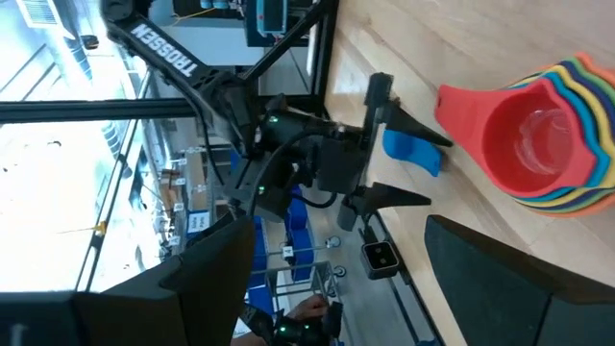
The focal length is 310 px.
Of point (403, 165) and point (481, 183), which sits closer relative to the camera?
point (481, 183)

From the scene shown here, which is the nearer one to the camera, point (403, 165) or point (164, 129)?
point (403, 165)

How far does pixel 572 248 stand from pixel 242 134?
0.996 feet

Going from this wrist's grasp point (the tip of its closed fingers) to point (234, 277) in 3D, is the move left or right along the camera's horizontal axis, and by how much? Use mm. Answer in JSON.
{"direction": "left", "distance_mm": 31}

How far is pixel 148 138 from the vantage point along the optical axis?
165.25 inches

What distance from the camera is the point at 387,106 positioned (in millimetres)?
324

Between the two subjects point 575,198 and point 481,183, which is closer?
point 575,198

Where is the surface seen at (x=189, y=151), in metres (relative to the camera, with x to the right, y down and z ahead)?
(-1.621, -0.332, 4.231)

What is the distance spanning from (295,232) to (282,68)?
2446 mm

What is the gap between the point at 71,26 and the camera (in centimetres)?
351.1

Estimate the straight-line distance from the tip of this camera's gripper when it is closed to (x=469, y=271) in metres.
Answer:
0.043

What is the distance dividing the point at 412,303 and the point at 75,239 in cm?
393.1

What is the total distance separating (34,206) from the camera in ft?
9.481

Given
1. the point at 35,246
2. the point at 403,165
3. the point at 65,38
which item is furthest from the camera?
the point at 65,38

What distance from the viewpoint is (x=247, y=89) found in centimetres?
35.7

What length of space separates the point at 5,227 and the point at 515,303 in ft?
11.860

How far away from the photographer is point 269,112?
363 mm

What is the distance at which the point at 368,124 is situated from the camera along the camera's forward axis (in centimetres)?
33.5

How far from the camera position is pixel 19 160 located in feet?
9.388

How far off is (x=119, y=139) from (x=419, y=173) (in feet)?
15.677

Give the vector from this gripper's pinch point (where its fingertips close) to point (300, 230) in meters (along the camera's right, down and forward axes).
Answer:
(-0.104, 0.620, 3.530)

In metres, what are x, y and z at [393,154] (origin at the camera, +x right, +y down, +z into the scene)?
(0.114, -0.029, 0.414)

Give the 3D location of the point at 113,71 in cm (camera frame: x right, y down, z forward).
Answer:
(-268.2, -143.5, 423.4)

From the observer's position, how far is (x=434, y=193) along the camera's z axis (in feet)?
1.206

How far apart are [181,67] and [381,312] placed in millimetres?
2444

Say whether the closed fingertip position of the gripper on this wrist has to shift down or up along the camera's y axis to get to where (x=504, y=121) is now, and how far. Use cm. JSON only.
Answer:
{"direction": "up", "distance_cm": 5.2}

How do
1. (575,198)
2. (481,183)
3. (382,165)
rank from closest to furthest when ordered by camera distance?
(575,198) → (481,183) → (382,165)
